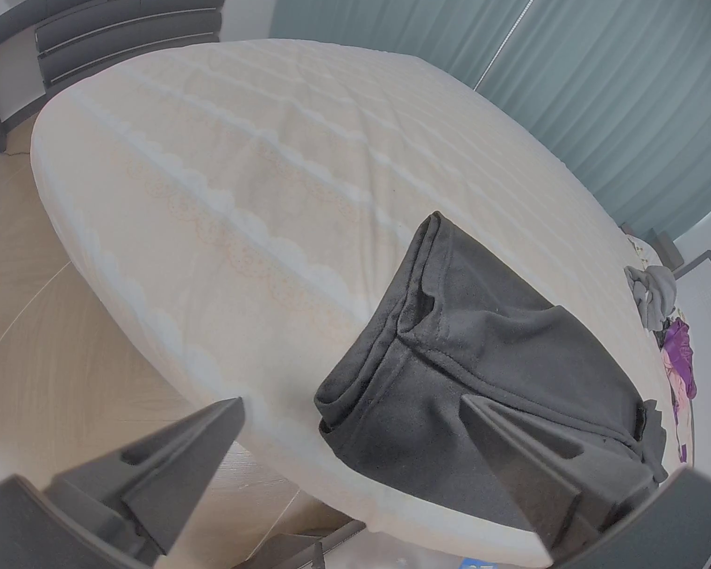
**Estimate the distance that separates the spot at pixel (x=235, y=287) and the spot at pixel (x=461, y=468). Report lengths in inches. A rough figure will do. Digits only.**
6

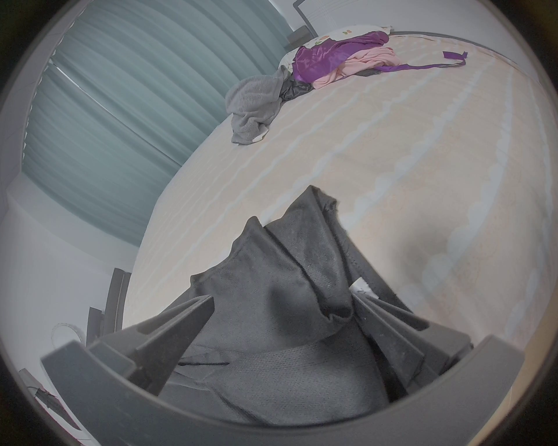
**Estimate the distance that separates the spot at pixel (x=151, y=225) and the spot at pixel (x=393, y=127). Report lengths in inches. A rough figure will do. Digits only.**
43

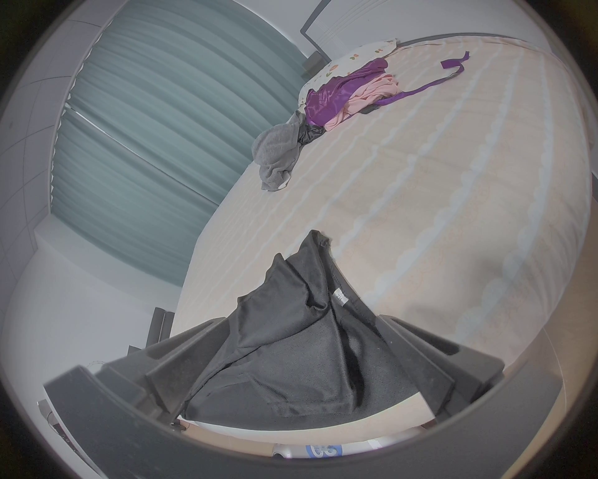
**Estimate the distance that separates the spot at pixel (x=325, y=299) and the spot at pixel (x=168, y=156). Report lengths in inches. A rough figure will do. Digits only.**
73

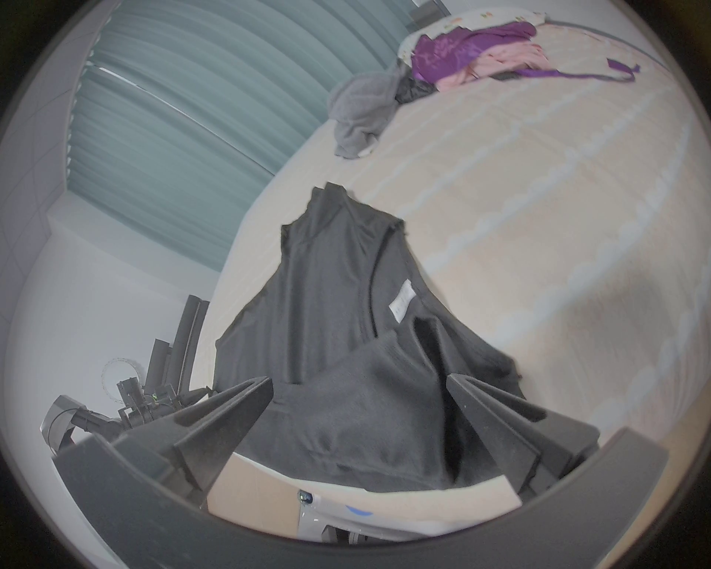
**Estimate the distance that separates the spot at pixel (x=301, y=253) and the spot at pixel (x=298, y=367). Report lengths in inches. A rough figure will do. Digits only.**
7

